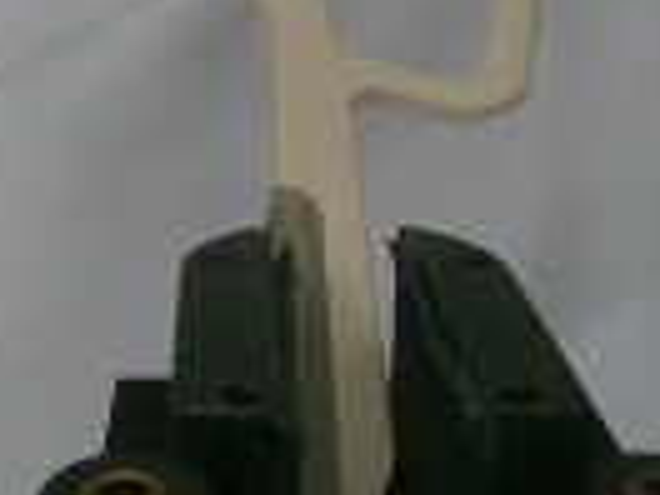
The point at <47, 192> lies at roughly 23 centimeters from the camera.
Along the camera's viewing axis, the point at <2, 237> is 22 centimeters out.
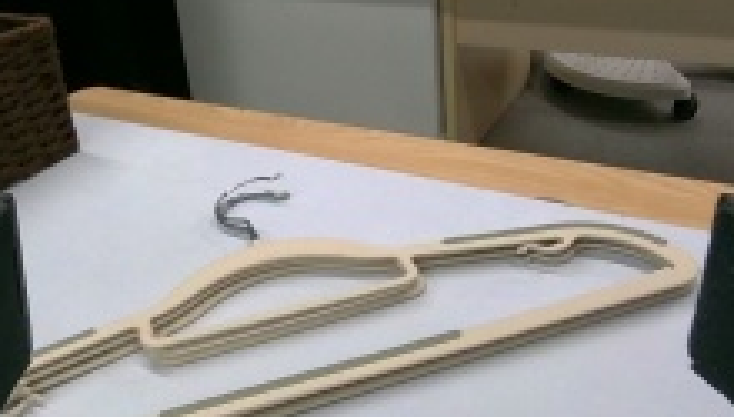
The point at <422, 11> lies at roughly 159 centimeters from the camera.
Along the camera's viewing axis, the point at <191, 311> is 41 centimeters out.
